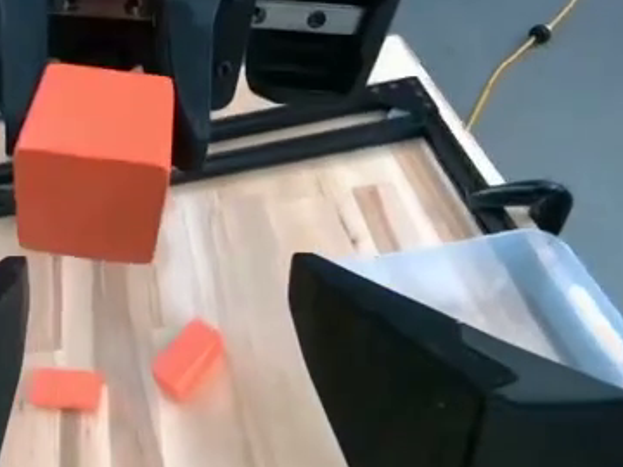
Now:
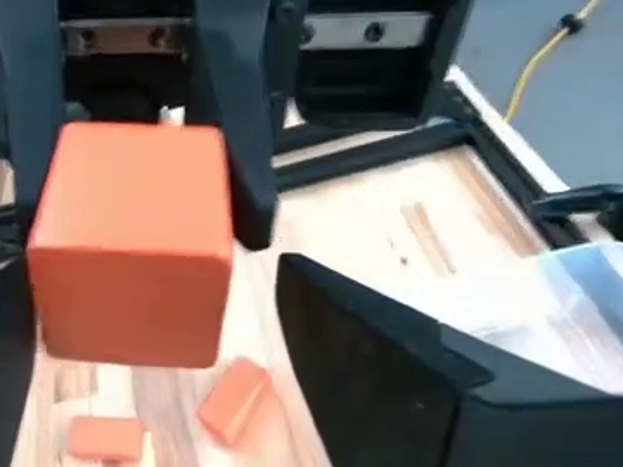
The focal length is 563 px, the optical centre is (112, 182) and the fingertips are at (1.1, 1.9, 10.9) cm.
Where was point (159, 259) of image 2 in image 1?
[114, 164]
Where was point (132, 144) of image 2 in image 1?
[101, 81]
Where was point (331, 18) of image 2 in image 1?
[280, 3]
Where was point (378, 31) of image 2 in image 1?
[319, 19]
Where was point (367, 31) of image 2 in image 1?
[310, 18]
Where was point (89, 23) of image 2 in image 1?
out of view
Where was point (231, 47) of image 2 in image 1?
[190, 16]
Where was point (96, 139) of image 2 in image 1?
[73, 75]
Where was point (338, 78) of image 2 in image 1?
[284, 58]
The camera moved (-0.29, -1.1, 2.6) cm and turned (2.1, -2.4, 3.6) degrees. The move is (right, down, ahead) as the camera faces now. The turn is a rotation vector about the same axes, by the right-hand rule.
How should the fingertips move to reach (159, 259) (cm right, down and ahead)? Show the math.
Same point in image 1: (114, 164)
Lens distortion: small
With the camera's turn undone = (114, 164) rotated by (-2.1, 2.4, -3.6) degrees = (137, 184)
Shift in y = 184 − 259 = -75 px
Pixels from centre = 184 − 182 = 2 px
Depth = (focal length × move down − pixels from centre × move ahead) / shift = (563 × (-1.1) − 2 × 2.6) / (-75) = (-619.3 − 5.2) / (-75) = -624.5 / (-75) = 8.3 cm
Right of the camera = (x − centre x) × depth / focal length = (159 − 112) × 8.3 / 563 = 0.7 cm
Down from the camera = (y − centre y) × depth / focal length = (259 − 182) × 8.3 / 563 = 1.1 cm
From the fingertips = (right, down, depth) − fingertips = (0.7, 1.1, 8.3) − (1.1, 1.9, 10.9) = (-0.4, -0.8, -2.6) cm
If I closed now, would that point be between the fingertips? maybe
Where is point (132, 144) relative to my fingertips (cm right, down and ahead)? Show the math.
Same point in image 1: (101, 81)
Lens distortion: small
With the camera's turn undone = (101, 81) rotated by (-2.1, 2.4, -3.6) degrees = (119, 102)
Shift in y = 102 − 144 = -42 px
Pixels from centre = 102 − 182 = -80 px
Depth = (focal length × move down − pixels from centre × move ahead) / shift = (563 × (-1.1) − (-80) × 2.6) / (-42) = (-619.3 − (-208)) / (-42) = -411.3 / (-42) = 9.8 cm
Right of the camera = (x − centre x) × depth / focal length = (132 − 112) × 9.8 / 563 = 0.3 cm
Down from the camera = (y − centre y) × depth / focal length = (144 − 182) × 9.8 / 563 = -0.7 cm
From the fingertips = (right, down, depth) − fingertips = (0.3, -0.7, 9.8) − (1.1, 1.9, 10.9) = (-0.8, -2.6, -1.1) cm
If I closed now, would that point be between the fingertips? no
